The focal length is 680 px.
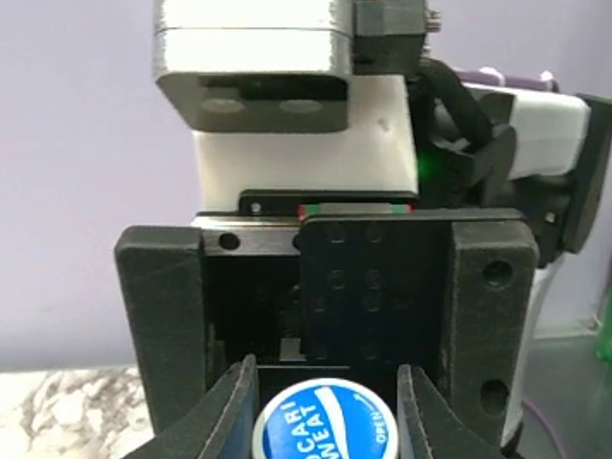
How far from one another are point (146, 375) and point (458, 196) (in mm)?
162

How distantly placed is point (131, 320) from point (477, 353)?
0.294ft

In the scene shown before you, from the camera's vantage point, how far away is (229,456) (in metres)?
0.092

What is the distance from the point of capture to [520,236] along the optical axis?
16.7 cm

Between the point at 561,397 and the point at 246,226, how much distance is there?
772mm

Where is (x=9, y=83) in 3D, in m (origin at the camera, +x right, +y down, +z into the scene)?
(-0.321, -0.157, 0.776)

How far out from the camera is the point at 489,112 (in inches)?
12.38

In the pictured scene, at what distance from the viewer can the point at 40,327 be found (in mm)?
967

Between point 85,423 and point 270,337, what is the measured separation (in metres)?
0.743

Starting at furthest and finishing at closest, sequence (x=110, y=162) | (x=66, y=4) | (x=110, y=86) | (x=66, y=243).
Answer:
1. (x=66, y=243)
2. (x=110, y=162)
3. (x=110, y=86)
4. (x=66, y=4)

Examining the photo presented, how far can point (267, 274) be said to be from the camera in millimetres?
195

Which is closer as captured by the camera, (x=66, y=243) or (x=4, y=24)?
(x=4, y=24)

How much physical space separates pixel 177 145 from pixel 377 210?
662mm

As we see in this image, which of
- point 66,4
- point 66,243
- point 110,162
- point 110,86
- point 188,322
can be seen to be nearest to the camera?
point 188,322

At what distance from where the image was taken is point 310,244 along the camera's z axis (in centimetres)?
18.0

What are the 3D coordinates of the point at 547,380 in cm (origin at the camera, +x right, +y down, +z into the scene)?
(32.4, 20.3, 86.8)

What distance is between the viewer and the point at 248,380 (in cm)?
13.2

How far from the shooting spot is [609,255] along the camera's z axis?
0.887m

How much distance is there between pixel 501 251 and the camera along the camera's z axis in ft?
0.538

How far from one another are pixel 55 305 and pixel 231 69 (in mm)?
875

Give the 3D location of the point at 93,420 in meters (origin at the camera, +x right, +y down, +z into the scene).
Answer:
(-0.272, 0.246, 0.868)

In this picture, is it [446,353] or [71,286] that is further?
[71,286]

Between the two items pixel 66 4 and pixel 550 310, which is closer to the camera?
pixel 66 4
